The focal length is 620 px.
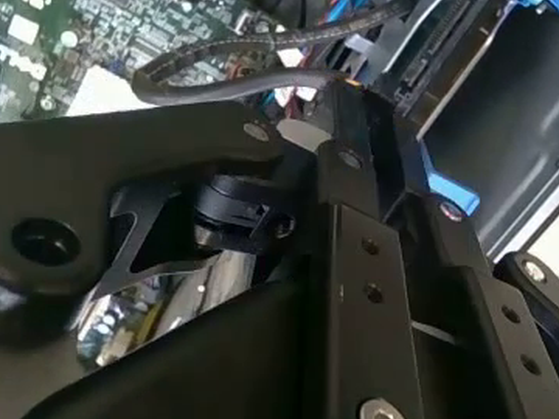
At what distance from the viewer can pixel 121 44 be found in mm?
336

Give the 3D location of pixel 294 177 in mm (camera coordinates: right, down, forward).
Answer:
(3, -6, 114)

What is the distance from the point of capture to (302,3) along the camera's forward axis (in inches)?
12.69

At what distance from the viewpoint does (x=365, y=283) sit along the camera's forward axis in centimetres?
8.6

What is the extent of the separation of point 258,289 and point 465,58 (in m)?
0.139

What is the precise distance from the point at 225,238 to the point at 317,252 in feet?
0.080

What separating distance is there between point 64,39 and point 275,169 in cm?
26.0

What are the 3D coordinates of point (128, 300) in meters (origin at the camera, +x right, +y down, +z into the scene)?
(-0.097, 0.058, 0.417)

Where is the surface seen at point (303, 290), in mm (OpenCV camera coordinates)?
(4, 12, 92)

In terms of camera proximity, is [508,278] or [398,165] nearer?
[508,278]

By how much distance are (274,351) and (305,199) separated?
36 millimetres

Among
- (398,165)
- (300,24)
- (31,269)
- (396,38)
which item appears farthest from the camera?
(300,24)

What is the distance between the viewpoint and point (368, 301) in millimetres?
83

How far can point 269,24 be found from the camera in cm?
32.5

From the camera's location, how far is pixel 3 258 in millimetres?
69

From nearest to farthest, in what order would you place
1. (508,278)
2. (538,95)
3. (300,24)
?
(508,278) < (538,95) < (300,24)

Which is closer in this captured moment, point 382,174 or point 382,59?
point 382,174

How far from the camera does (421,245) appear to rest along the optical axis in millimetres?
117

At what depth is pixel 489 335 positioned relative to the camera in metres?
0.088

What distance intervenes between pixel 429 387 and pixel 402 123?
0.273 ft

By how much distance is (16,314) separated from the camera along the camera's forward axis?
0.070 meters

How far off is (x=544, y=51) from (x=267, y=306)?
21.8 cm

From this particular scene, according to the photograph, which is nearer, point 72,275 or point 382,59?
point 72,275
